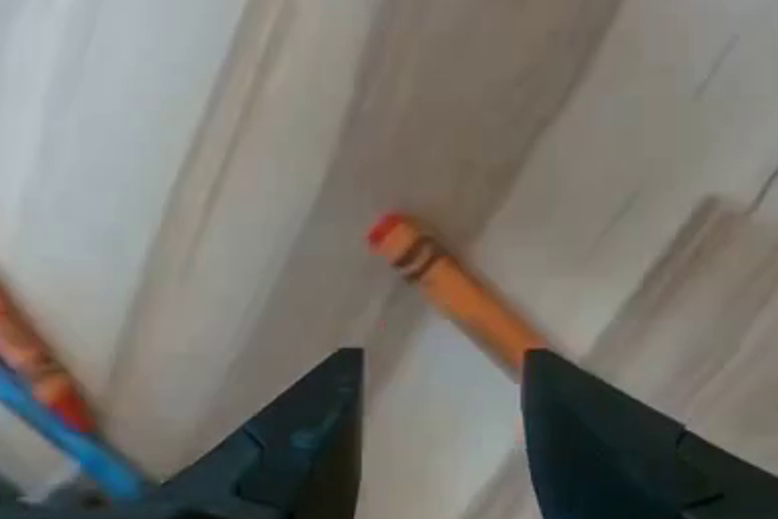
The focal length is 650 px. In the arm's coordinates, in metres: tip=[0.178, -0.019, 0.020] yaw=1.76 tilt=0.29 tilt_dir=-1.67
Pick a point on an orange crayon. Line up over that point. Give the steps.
Orange crayon: at (451, 290)
Spot straight below the gripper: (483, 314)
Gap right in the picture ≈ -0.007 m
Gap up in the picture ≈ 0.004 m
Picture right, in the arm's axes = (cos(yaw), sin(yaw)) = (cos(1.76), sin(1.76)) = (-0.188, 0.982)
Picture up, in the arm's axes = (-sin(yaw), cos(yaw)) = (-0.982, -0.188)
Move = gap right × picture right + gap up × picture up = -0.007 × (-0.188, 0.982) + 0.004 × (-0.982, -0.188) = (-0.003, -0.008) m
Target = tip + move = (0.178, -0.019) + (-0.003, -0.008) = (0.175, -0.027) m
Distance to move = √((-0.003)² + (-0.008)²) = 0.009 m
Lined up before moving (within 0.02 m)? 0.009 < 0.02, so yes
